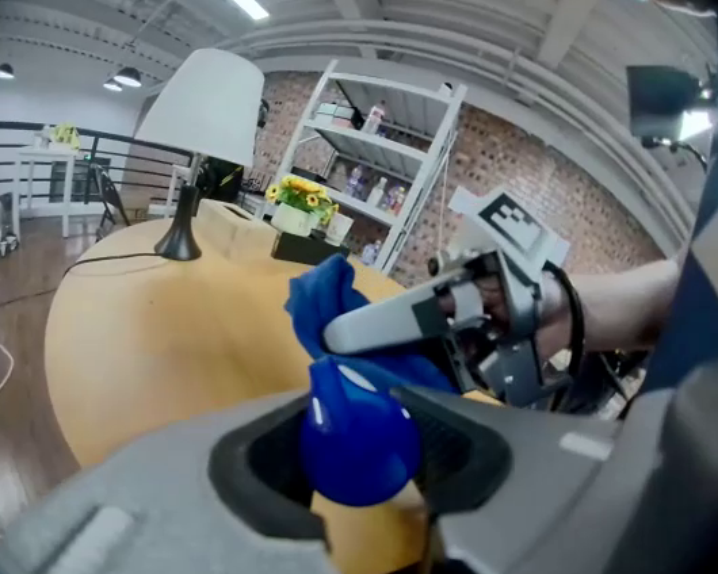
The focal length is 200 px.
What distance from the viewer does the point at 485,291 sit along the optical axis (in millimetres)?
123

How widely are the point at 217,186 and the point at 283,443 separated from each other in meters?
1.78

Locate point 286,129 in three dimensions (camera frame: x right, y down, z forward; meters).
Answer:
(-0.793, -1.766, 1.862)

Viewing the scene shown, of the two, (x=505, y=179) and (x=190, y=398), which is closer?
(x=190, y=398)

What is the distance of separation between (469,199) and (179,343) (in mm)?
1907

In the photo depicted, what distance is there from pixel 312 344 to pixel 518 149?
217.8cm

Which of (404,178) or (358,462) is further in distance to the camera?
(404,178)

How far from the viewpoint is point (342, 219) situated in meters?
0.62

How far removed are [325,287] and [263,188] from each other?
2.42 m

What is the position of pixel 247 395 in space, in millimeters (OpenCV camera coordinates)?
(-110, 109, 173)

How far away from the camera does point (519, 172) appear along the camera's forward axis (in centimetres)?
133.2

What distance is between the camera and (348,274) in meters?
0.15

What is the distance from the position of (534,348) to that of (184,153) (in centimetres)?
370.0

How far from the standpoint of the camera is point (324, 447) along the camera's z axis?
65mm

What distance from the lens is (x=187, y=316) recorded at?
0.710ft

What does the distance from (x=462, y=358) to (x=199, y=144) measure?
0.40 m

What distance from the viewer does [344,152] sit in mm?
1654

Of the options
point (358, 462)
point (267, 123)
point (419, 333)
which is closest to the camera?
point (358, 462)

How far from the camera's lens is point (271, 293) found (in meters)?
0.37

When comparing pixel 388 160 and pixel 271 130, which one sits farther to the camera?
pixel 271 130

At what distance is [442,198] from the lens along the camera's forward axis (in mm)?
1575

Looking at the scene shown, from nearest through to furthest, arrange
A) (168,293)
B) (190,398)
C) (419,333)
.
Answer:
(419,333), (190,398), (168,293)

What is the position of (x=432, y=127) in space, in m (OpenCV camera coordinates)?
(0.590, -1.252, 1.324)
